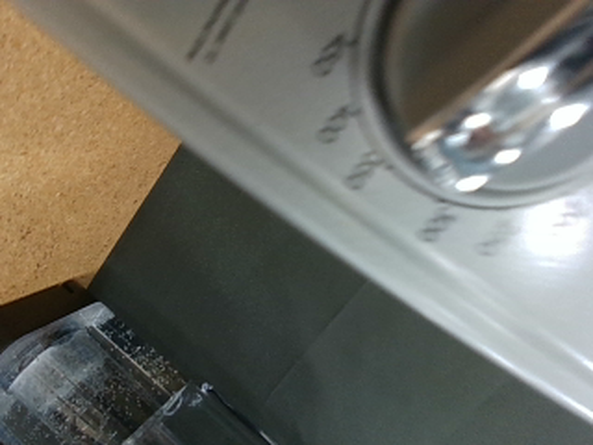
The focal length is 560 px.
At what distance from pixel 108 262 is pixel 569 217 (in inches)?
19.55

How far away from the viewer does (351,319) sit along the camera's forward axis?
0.455 meters

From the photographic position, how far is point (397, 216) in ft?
0.290

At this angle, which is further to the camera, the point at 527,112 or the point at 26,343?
the point at 26,343

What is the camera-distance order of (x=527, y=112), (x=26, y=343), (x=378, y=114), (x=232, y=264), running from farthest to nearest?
1. (x=232, y=264)
2. (x=26, y=343)
3. (x=378, y=114)
4. (x=527, y=112)

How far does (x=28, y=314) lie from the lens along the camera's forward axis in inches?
16.93

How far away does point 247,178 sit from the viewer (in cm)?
9.0

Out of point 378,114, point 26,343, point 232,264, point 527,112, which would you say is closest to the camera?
point 527,112

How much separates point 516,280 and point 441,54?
0.038m

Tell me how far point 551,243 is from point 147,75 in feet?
0.220

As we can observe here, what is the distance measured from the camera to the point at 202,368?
0.518 metres

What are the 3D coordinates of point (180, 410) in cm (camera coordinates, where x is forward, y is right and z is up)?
(50.8, -11.1, -17.0)

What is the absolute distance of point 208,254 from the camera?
19.35 inches

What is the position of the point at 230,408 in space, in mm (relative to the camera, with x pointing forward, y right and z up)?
(515, -68, -171)

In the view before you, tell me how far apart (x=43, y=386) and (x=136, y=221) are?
0.154 meters

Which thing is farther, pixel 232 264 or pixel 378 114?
pixel 232 264

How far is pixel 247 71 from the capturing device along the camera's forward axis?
84 millimetres

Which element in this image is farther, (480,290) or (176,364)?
(176,364)

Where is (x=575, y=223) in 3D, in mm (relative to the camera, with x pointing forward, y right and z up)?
(86, 41, 0)

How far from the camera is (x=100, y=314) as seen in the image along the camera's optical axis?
49.5cm

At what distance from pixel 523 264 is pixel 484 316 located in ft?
0.035

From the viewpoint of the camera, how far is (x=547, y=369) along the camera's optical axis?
0.096 metres

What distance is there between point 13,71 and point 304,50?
230 millimetres
